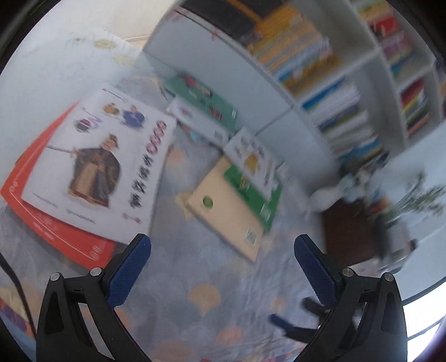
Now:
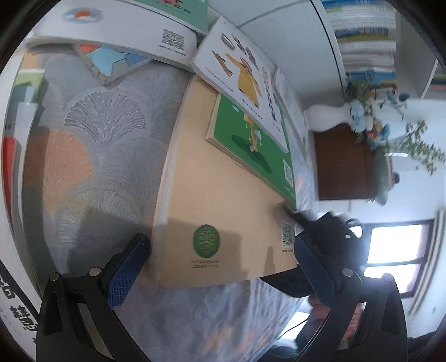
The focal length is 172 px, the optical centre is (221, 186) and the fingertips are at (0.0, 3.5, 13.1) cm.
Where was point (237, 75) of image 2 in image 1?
[245, 159]
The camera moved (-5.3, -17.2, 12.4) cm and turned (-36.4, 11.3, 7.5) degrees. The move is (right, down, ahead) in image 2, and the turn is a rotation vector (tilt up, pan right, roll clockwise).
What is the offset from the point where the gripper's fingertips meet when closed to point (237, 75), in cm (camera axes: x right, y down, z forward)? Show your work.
Match in image 1: (245, 159)
Lens distortion: too large to triangulate
Depth by eye ≈ 16.6 cm
Right of the camera ≈ 1.9 cm
Down from the camera ≈ -12.7 cm
From the fingertips = (right, down, depth) − fingertips = (1.9, -12.7, 16.6) − (0.0, 3.5, 13.1) = (1.9, -16.2, 3.5) cm
Would closing now pinch that exact spot? no
